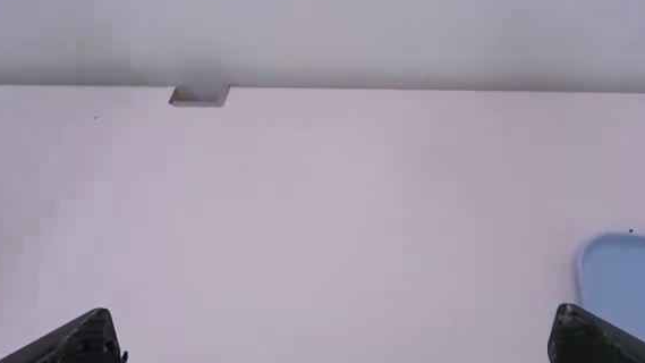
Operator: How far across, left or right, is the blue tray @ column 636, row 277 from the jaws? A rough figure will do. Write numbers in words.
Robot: Nine inches right
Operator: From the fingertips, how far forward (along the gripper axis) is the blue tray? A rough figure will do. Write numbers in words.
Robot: Seven inches
